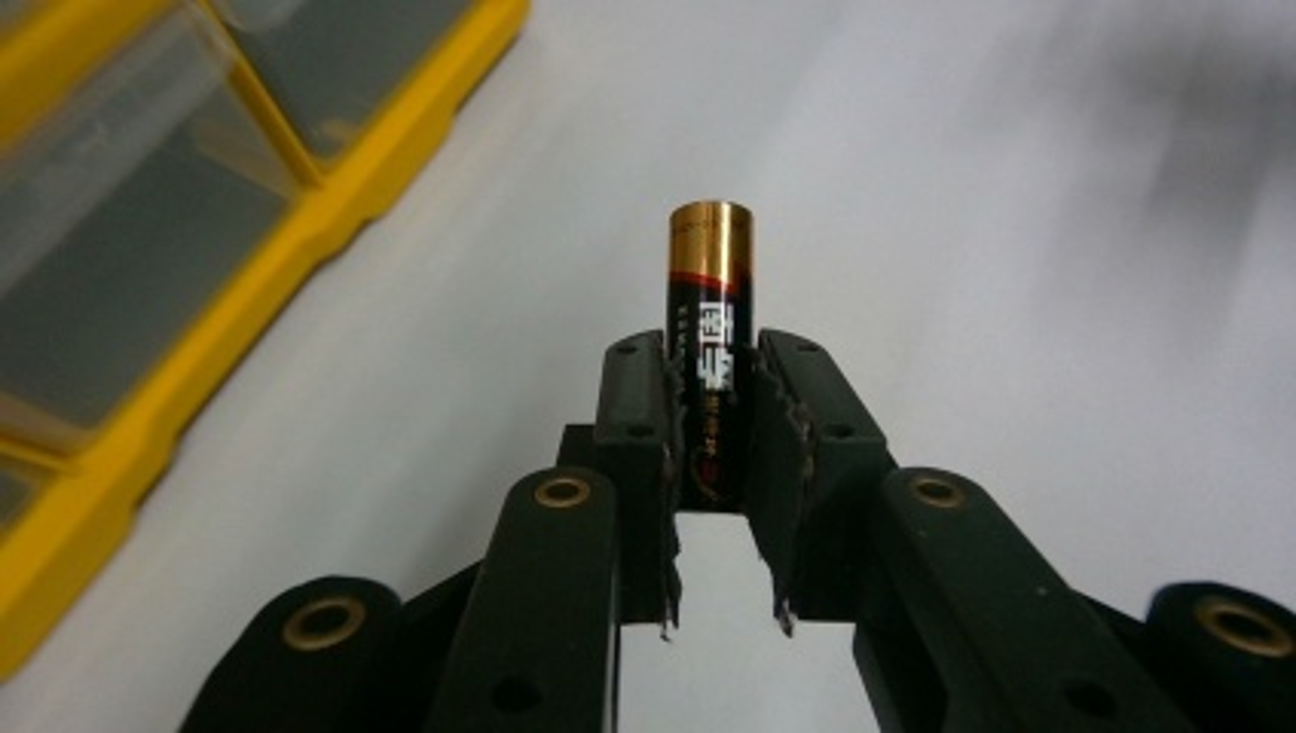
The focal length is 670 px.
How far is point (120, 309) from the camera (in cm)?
19.4
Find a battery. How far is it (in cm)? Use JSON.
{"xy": [707, 294], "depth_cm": 9.2}
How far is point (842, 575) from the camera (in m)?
0.08
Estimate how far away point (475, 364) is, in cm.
24.5
